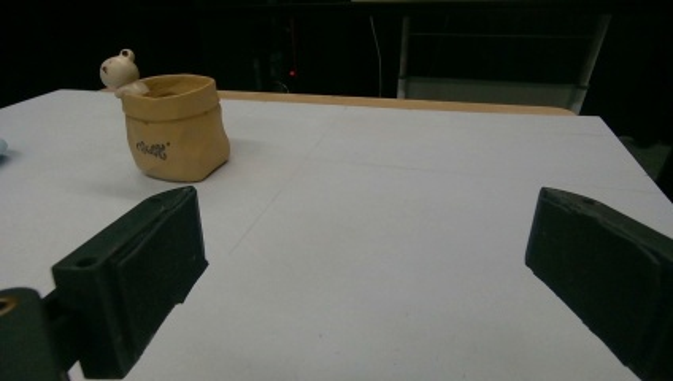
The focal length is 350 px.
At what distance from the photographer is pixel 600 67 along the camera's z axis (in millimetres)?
1408

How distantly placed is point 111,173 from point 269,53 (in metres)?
1.797

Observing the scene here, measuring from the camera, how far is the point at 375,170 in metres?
0.307

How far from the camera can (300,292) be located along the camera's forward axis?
0.193m

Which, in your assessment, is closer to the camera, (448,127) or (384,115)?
(448,127)

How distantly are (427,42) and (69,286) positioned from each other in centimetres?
176.3

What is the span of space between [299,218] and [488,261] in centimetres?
12.8

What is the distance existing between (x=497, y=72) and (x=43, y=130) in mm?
1669

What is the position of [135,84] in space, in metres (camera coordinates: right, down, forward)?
(-0.159, -0.084, 0.273)

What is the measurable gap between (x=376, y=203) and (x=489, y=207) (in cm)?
8.2

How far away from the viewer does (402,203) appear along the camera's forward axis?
0.261 meters

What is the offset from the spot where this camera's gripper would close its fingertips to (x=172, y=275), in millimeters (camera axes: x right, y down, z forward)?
(-45, 12, -37)

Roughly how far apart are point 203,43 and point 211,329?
4.751 ft

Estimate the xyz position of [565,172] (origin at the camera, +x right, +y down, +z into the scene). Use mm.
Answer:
(194, -15, 288)

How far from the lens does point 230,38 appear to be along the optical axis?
4.895ft

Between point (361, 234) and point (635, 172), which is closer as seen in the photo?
point (361, 234)

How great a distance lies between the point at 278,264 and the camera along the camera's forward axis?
0.213 m

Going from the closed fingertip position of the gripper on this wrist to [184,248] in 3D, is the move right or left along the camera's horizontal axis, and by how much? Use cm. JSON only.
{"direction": "left", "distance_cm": 4.4}

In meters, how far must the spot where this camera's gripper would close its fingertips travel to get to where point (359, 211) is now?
0.143

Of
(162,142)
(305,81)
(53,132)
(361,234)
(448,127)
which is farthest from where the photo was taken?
(305,81)

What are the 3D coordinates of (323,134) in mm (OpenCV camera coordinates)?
(-14, -61, 380)

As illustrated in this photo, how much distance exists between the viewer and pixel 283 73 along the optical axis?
6.710 feet

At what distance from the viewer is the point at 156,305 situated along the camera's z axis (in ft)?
0.229

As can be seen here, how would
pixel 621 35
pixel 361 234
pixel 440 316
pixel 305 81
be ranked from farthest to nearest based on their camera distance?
pixel 305 81 > pixel 621 35 > pixel 361 234 > pixel 440 316

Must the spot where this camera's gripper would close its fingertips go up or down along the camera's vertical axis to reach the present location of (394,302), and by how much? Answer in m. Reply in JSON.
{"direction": "down", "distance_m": 0.054}

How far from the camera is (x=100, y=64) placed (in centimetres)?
136.9

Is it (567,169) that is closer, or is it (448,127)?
(567,169)
